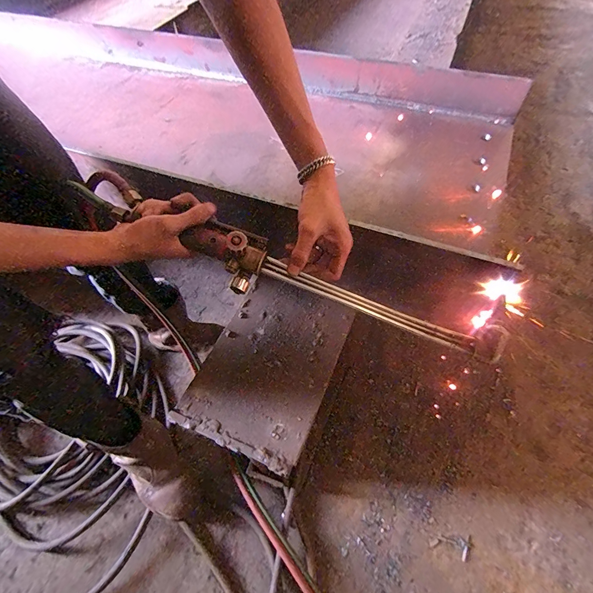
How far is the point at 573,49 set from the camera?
1993 millimetres

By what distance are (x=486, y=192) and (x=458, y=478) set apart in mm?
634

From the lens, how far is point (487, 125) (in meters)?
0.71

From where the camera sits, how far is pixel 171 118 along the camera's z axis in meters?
0.79

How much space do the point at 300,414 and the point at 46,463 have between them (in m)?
0.70

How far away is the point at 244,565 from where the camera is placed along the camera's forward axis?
27.07 inches

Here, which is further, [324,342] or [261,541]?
[261,541]

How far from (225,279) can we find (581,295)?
3.771 feet

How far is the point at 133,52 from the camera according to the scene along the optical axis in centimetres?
95.5

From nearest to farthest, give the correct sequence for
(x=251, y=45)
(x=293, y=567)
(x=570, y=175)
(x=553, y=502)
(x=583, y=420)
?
(x=251, y=45) → (x=293, y=567) → (x=553, y=502) → (x=583, y=420) → (x=570, y=175)

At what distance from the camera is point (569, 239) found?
1143 mm

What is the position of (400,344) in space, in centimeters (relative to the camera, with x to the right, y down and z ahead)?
(29.7, 13.6, 94.4)

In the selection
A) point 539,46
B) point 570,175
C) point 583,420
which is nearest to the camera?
point 583,420

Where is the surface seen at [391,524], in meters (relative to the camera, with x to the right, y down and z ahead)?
(0.210, 0.500, 0.727)

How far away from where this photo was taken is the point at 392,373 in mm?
913

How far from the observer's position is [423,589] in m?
0.66

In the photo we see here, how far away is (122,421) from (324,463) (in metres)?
0.47

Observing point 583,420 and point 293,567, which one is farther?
point 583,420

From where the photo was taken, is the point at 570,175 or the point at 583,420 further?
the point at 570,175

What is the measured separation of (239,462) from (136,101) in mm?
936

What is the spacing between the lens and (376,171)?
646 millimetres

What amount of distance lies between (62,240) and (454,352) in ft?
3.02

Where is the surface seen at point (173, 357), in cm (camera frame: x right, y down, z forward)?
(-35.6, 17.8, 96.0)
